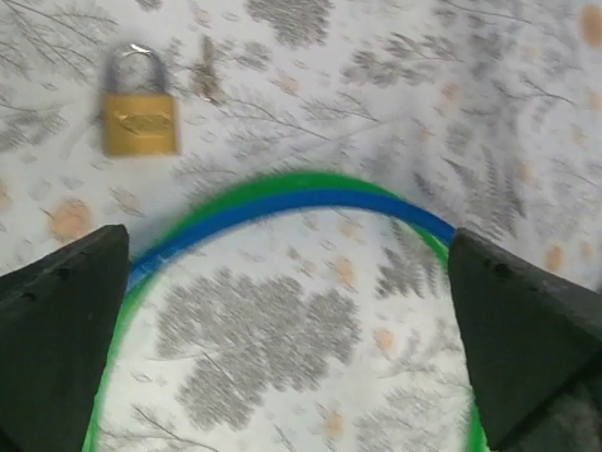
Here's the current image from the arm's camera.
Question: From end to end, how long is the brass padlock in centimeters?
Answer: 6

Question: Jaw opening for the brass padlock in centimeters?
Answer: 3

Question: distance from camera to the brass padlock in centimeters?
Answer: 28

Question: What's the depth of the blue hose in this frame in centimeters?
Answer: 31

